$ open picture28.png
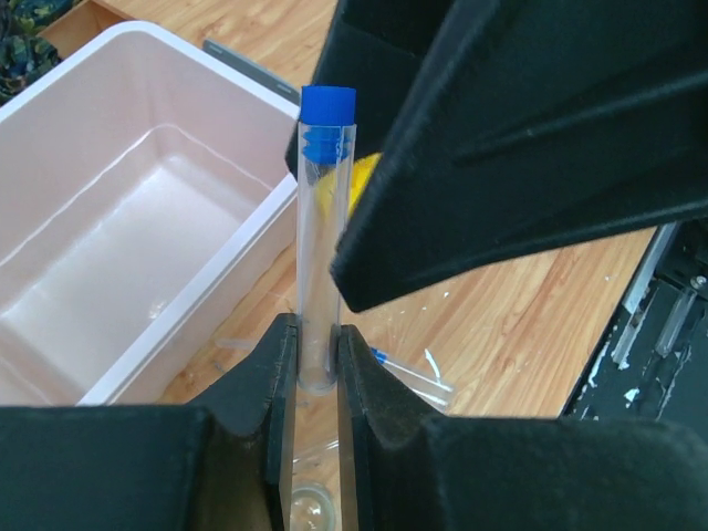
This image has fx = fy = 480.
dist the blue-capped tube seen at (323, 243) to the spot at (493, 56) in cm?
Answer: 5.9
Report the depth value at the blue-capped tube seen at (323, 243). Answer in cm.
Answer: 11.6
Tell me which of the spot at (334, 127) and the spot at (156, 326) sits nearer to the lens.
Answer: spot at (334, 127)
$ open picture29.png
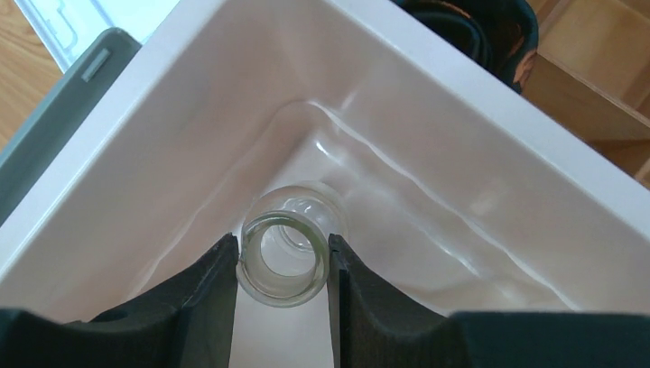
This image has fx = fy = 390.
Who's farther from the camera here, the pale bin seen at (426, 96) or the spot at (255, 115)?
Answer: spot at (255, 115)
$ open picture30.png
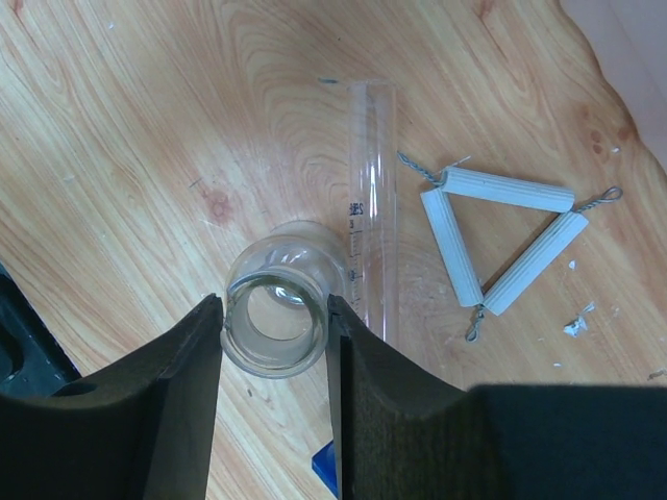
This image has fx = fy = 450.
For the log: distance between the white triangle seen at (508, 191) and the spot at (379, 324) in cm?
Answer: 8.2
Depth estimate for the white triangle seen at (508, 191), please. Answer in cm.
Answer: 19.2
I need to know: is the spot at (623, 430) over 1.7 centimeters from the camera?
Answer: Yes
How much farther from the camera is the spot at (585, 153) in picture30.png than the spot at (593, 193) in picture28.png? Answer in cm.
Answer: 11.0
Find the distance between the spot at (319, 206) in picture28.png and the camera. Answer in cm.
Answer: 11.3
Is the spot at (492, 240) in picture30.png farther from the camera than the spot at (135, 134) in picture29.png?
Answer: Yes
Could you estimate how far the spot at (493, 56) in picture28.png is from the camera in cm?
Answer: 7.1
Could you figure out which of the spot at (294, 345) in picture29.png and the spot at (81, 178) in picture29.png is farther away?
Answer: spot at (294, 345) in picture29.png
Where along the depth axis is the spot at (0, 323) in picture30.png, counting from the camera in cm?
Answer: 22.0
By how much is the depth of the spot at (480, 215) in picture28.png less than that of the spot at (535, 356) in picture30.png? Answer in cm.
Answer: 13.0
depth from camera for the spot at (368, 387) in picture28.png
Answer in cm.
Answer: 9.2
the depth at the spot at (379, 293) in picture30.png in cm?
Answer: 21.3
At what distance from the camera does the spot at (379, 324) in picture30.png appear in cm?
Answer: 21.6
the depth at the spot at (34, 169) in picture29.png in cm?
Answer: 13.0
